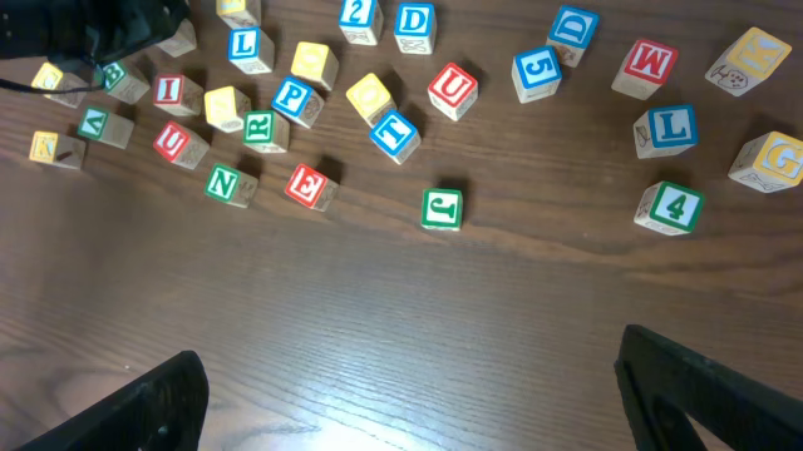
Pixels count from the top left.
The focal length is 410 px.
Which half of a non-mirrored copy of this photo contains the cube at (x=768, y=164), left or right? right
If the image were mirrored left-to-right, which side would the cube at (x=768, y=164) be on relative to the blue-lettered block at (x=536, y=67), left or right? left
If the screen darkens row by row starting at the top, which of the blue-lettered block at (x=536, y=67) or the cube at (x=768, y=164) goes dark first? the blue-lettered block
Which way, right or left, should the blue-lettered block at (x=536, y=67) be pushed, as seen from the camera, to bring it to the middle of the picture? left
